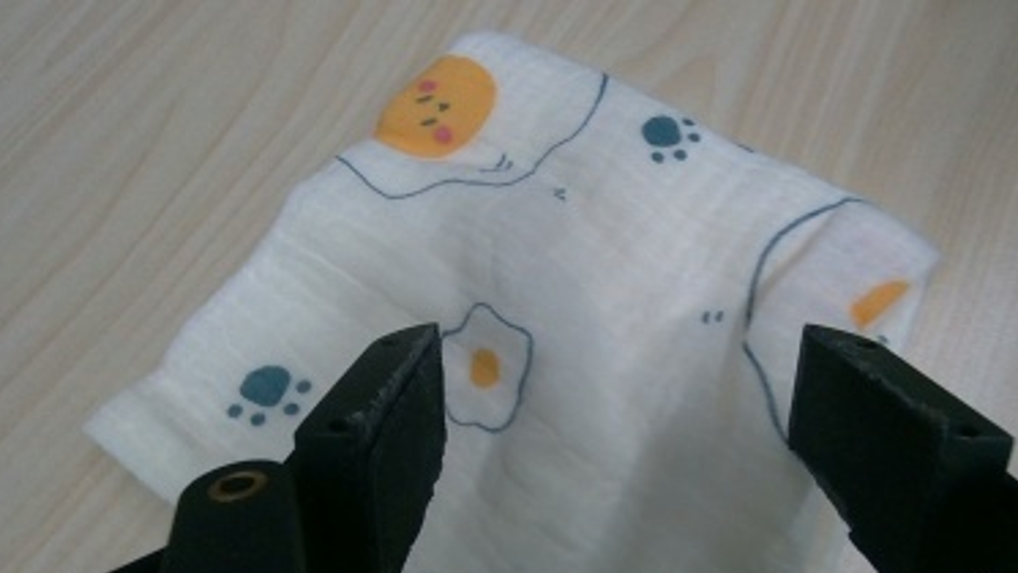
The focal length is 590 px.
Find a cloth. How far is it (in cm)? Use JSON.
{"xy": [563, 356], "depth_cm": 14.2}
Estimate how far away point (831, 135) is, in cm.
16.7
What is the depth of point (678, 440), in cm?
13.4
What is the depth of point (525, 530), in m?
0.135
